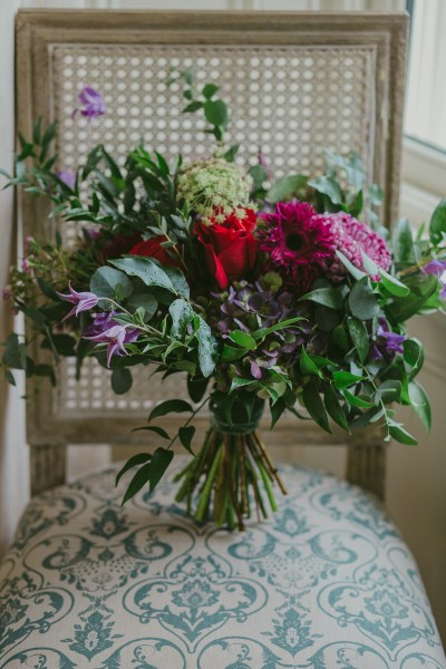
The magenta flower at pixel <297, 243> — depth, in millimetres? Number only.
1209
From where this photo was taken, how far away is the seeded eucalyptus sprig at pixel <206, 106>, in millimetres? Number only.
1329
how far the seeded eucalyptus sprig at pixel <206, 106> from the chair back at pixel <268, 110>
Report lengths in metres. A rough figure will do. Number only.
0.14
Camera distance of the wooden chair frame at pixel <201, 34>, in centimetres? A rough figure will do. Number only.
140
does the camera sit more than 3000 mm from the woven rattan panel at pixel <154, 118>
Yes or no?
no
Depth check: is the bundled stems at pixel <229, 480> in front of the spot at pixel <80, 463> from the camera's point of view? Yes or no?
yes
